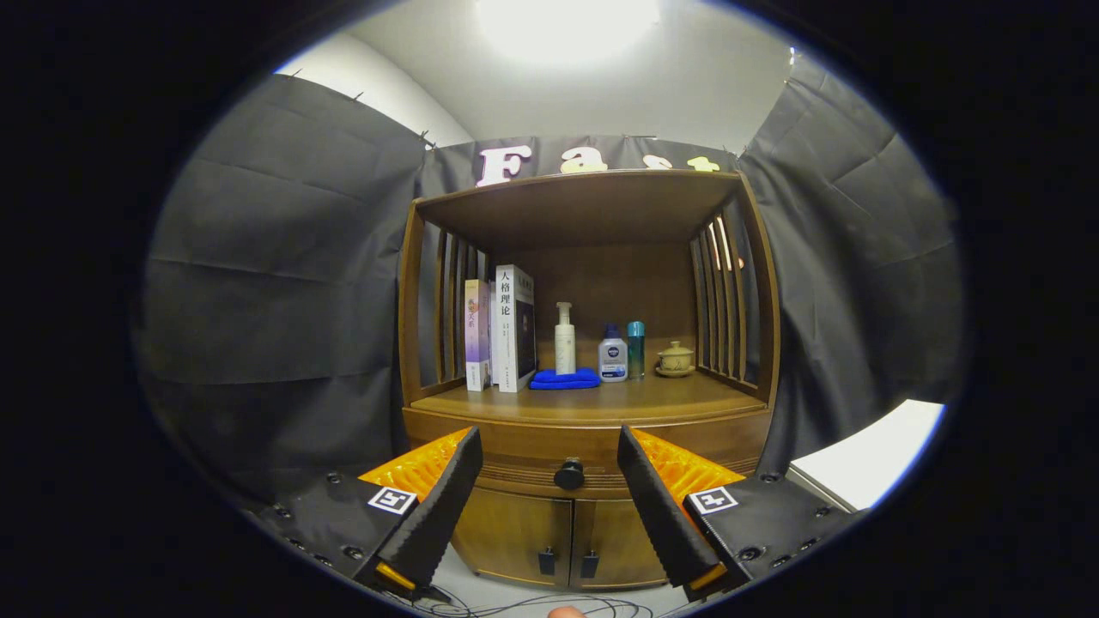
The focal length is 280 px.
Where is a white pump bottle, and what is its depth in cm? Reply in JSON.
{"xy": [562, 331], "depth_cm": 59.1}
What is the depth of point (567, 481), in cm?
28.0
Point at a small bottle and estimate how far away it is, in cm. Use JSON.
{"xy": [612, 346], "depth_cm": 56.8}
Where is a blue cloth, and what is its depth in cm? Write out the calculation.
Pixel: (547, 380)
Edges: (529, 381), (598, 377)
Apparent span = sqrt((598 - 529)^2 + (381 - 377)^2) = 69 px
True span ≈ 13.2 cm
Depth = focal length * true span / apparent span = 280 * 13.2 / 69 = 53.6 cm
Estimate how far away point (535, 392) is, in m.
0.495
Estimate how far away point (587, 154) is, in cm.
123.5
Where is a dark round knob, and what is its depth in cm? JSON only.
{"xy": [570, 475], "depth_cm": 28.0}
